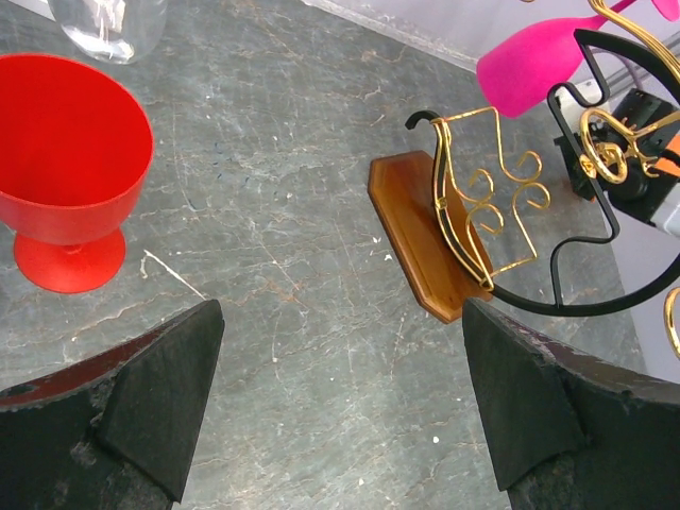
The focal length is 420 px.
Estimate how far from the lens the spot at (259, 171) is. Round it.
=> I'd estimate 17 inches.
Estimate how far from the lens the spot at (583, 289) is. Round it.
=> I'd estimate 26 inches.
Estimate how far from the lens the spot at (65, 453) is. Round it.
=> I'd estimate 3 inches.
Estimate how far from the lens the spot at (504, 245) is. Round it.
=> I'd estimate 23 inches.
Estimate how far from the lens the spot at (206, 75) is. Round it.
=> I'd estimate 17 inches.
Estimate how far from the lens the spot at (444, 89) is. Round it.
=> I'd estimate 25 inches.
